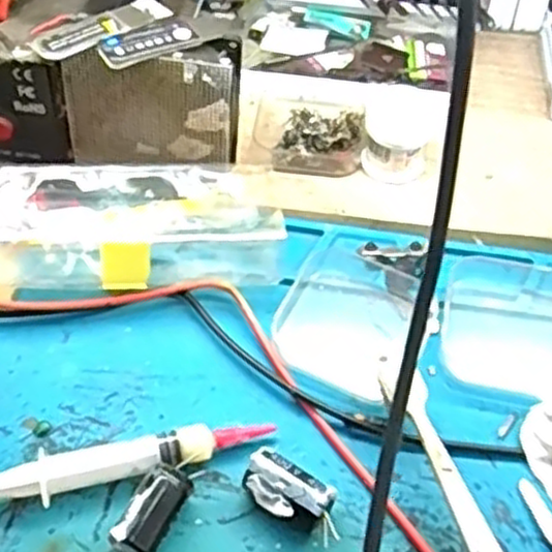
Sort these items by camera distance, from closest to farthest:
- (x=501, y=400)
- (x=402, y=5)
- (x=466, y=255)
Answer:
1. (x=501, y=400)
2. (x=466, y=255)
3. (x=402, y=5)

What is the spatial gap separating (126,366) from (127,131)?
0.118m

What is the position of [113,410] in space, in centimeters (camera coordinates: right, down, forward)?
(-6.7, 5.6, 32.9)

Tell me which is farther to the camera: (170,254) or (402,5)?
(402,5)

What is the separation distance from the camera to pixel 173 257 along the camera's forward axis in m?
0.380

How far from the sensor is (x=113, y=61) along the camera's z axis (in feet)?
1.114

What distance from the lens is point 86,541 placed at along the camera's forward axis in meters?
0.294

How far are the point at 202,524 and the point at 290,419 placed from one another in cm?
5.6

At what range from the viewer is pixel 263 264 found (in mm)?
380

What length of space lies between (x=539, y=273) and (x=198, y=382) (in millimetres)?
170

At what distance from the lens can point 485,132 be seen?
46.0cm

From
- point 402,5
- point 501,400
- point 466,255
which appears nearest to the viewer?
point 501,400

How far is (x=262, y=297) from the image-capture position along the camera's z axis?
0.370 m

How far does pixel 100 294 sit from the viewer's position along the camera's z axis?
0.360 meters

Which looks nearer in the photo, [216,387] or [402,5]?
[216,387]

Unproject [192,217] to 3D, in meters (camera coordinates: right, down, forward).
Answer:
(-0.037, -0.026, 0.347)

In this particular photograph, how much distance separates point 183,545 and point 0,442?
0.283 feet

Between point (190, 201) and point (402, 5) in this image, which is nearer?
point (190, 201)

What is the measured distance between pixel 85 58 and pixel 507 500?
0.846ft

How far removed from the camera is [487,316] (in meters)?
0.361

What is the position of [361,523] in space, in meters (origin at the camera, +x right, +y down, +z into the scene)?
(0.032, 0.093, 0.302)

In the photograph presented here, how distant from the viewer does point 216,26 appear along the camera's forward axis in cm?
37.0

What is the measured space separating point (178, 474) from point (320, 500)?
5.4 centimetres
